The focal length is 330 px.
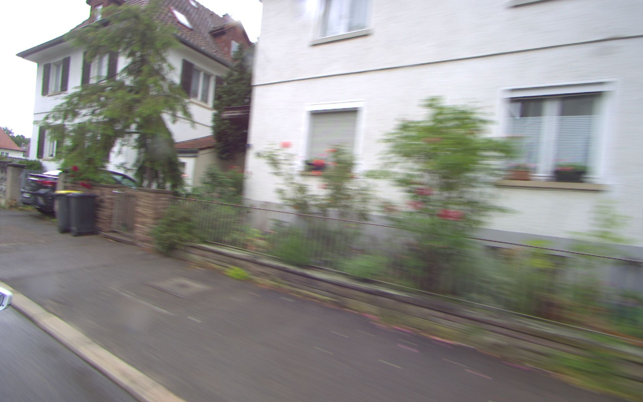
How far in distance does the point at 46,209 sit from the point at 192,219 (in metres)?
5.85

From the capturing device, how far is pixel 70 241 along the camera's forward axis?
692 centimetres

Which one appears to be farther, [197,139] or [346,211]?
[197,139]

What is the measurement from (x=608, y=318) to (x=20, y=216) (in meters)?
13.5

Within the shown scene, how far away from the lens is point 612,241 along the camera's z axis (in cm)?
422

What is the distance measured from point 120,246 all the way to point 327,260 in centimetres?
458

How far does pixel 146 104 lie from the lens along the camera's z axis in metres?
7.31

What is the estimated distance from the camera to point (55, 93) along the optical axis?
16.8 meters

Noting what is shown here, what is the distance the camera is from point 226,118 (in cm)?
1035

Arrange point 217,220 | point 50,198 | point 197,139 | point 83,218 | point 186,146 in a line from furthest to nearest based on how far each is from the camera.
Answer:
point 197,139 → point 186,146 → point 50,198 → point 83,218 → point 217,220

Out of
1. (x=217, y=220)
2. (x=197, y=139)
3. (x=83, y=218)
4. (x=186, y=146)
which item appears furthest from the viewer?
(x=197, y=139)

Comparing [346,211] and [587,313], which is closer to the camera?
[587,313]

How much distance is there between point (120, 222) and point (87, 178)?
48.4 inches

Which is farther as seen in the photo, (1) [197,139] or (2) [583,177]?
(1) [197,139]

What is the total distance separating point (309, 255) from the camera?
489cm

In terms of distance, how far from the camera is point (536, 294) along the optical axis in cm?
348

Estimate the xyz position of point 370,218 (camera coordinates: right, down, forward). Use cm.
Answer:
(105, 18, 726)

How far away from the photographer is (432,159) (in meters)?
4.60

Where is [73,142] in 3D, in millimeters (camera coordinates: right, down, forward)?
(-5582, -1441, 7385)

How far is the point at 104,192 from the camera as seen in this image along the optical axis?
760 cm

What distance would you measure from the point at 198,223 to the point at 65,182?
5089 mm

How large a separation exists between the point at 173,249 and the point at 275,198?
323 cm

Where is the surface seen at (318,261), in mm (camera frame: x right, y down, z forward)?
(-60, 759, 5036)
